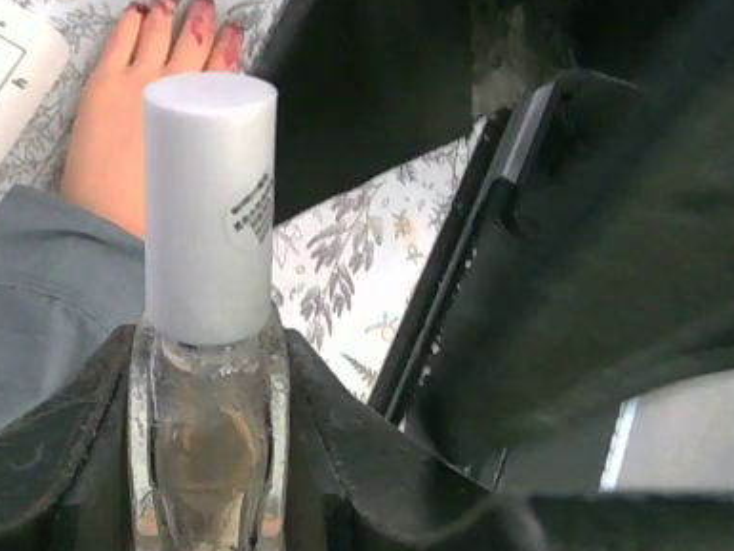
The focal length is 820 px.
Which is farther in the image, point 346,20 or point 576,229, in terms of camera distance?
point 346,20

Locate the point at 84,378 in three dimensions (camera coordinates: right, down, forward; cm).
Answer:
(-3.9, 1.4, 11.0)

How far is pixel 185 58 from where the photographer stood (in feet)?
1.290

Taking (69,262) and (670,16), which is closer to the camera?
(670,16)

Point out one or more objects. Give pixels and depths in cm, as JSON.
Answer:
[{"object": "nails", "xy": [191, 14], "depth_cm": 41.9}, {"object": "polish bottle", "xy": [210, 483], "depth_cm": 10.2}]

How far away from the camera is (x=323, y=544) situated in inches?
2.77

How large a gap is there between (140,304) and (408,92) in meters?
0.213

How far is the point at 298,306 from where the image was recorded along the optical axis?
16.63 inches

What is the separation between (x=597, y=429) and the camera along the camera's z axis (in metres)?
0.489

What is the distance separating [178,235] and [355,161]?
0.052 metres

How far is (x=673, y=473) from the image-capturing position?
50.7cm

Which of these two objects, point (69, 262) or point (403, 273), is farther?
point (403, 273)

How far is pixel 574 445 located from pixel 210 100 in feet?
1.390

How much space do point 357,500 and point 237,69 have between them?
36.7cm

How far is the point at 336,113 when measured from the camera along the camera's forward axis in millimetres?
131

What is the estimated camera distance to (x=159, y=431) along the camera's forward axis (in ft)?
0.332

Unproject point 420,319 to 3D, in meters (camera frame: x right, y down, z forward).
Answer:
(0.027, 0.023, 0.458)

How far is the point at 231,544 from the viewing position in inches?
4.10
